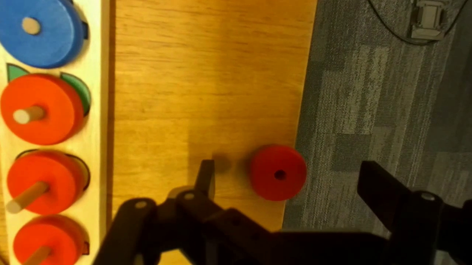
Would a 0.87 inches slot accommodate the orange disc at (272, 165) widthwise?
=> no
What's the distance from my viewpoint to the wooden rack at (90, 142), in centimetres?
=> approx. 15.2 centimetres
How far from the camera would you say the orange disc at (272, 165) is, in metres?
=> approx. 0.166 metres
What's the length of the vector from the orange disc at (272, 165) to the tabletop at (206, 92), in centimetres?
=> approx. 6.0 centimetres
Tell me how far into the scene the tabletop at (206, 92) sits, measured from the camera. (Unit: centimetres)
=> approx. 16.1 centimetres
